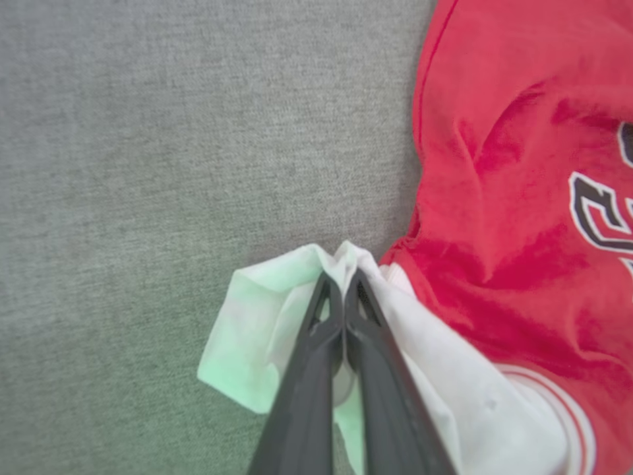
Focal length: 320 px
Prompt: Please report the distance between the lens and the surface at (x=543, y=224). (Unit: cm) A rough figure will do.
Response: 12 cm or so.

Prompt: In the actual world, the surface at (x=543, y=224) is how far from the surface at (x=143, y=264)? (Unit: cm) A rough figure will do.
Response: Roughly 14 cm in a straight line.

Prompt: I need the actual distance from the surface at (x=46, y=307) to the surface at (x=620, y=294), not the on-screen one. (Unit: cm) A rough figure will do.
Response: Around 19 cm.

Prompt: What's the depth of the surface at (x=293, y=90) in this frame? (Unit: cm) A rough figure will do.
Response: Its depth is about 12 cm.

